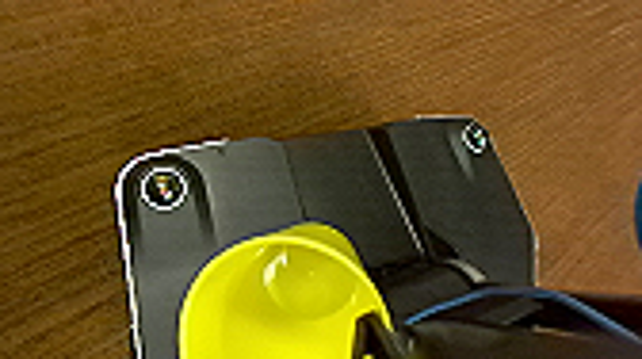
Determine the distance from the surface at <212, 59> to the surface at <238, 334>.
a. 18 cm
b. 78 cm
c. 38 cm
b
Determine the distance from the surface at <143, 147> to the surface at <540, 74>.
a. 59 cm
b. 197 cm
c. 88 cm
d. 132 cm
d
Determine the distance from the surface at <605, 85> to the surface at <32, 97>.
a. 116 cm
b. 283 cm
c. 74 cm
d. 181 cm
d
